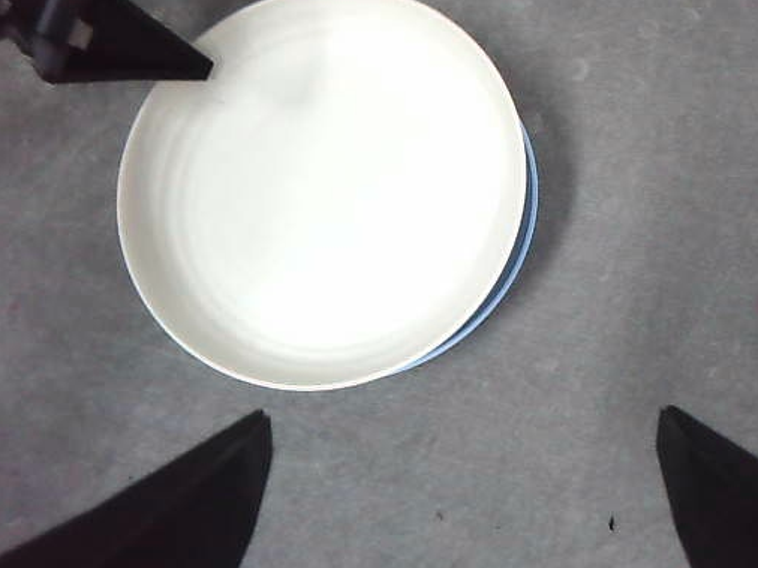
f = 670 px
(1) Would the thin blue plate at column 520, row 249 need to be nudged right or left to be horizontally centred in the image? Answer in JSON.
Solution: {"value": "left"}
(2) Going by the photo, to move the white plate at column 325, row 189 to where the thin blue plate at column 520, row 249 is, would you go right or left? Answer in JSON.
Solution: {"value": "right"}
(3) Based on the image, is the white plate at column 325, row 189 more than 9 centimetres across? Answer in JSON.
Solution: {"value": true}
